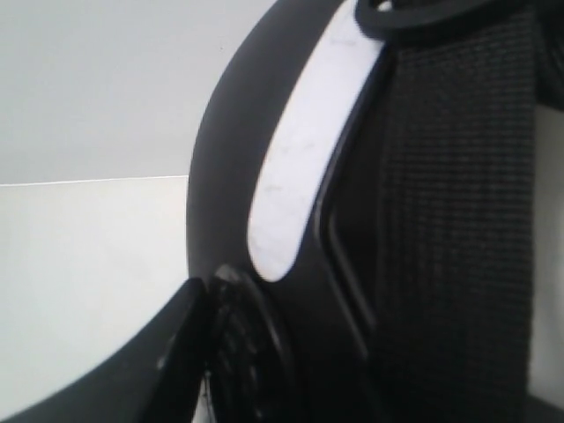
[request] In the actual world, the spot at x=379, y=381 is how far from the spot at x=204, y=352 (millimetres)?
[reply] 54mm
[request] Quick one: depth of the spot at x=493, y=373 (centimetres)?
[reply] 6cm
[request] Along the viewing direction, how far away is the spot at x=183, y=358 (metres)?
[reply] 0.09m
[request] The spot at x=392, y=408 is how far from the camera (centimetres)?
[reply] 6cm
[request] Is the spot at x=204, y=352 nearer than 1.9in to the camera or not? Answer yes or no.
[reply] No
